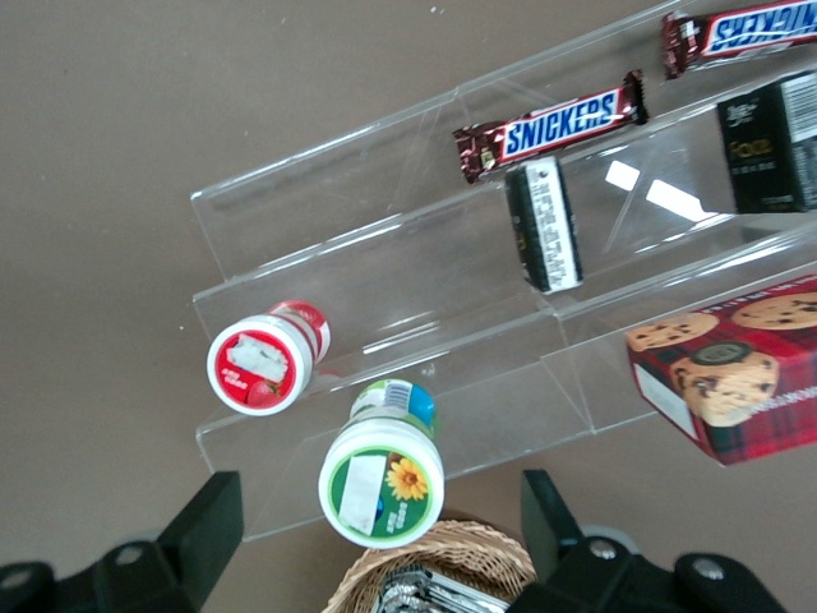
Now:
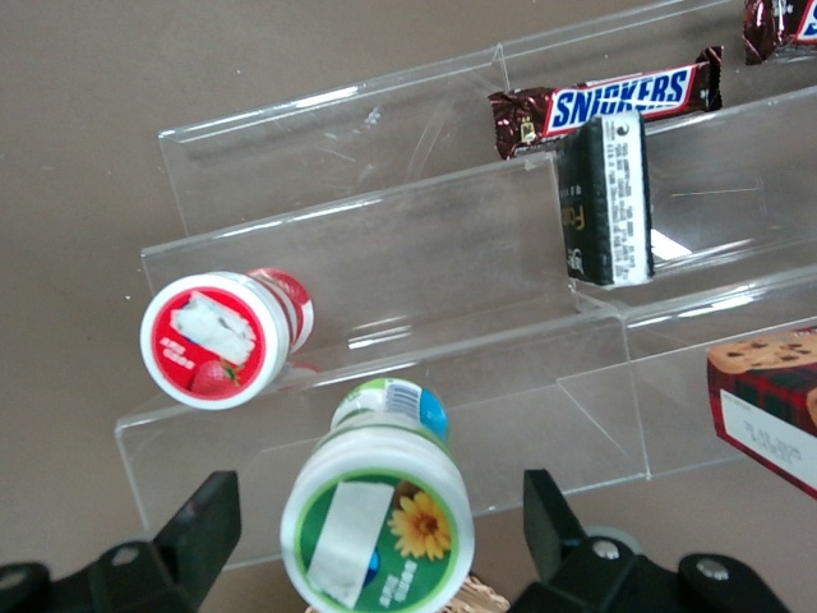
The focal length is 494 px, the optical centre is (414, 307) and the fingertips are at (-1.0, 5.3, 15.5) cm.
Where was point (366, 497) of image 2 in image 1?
[369, 464]
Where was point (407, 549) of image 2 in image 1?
[400, 495]
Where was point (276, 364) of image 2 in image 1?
[304, 379]
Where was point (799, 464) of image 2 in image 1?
[676, 414]
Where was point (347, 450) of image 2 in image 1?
[354, 436]
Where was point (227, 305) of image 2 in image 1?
[265, 341]
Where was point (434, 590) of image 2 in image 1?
[421, 519]
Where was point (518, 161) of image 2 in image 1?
[477, 191]
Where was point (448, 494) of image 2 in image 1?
[423, 459]
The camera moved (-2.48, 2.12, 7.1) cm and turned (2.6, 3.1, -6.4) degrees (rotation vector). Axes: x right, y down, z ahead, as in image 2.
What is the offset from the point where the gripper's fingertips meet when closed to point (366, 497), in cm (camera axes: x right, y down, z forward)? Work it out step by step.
Same point in image 1: (369, 464)
Lens distortion: small
Without the rotation = (369, 464) rotated by (-2.6, -3.1, 6.4) degrees = (322, 483)
Shift in x = 322 - 366 = -44 px
Pixels from centre = 322 - 414 = -92 px
Depth = (focal length * move right - pixels from centre * move ahead) / shift = (494 * (-2.48) - (-92) * 7.1) / (-44) = (-1225.12 - (-653.2)) / (-44) = -571.92 / (-44) = 13.0 cm
Right of the camera = (x - centre x) * depth / focal length = (366 - 414) * 13.0 / 494 = -1.3 cm
Down from the camera = (y - centre y) * depth / focal length = (497 - 307) * 13.0 / 494 = 5.0 cm
From the fingertips = (right, down, depth) - fingertips = (-1.3, 5.0, 13.0) - (-1.0, 5.3, 15.5) = (-0.3, -0.3, -2.5) cm
Between the fingers? yes
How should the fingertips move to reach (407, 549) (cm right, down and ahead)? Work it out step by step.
Same point in image 1: (400, 495)
Lens distortion: small
Without the rotation = (400, 495) rotated by (-2.6, -3.1, 6.4) degrees = (350, 518)
Shift in x = 350 - 407 = -57 px
Pixels from centre = 350 - 414 = -64 px
Depth = (focal length * move right - pixels from centre * move ahead) / shift = (494 * (-2.48) - (-64) * 7.1) / (-57) = (-1225.12 - (-454.4)) / (-57) = -770.72 / (-57) = 13.5 cm
Right of the camera = (x - centre x) * depth / focal length = (407 - 414) * 13.5 / 494 = -0.2 cm
Down from the camera = (y - centre y) * depth / focal length = (549 - 307) * 13.5 / 494 = 6.6 cm
From the fingertips = (right, down, depth) - fingertips = (-0.2, 6.6, 13.5) - (-1.0, 5.3, 15.5) = (0.8, 1.3, -2.0) cm
Between the fingers? maybe
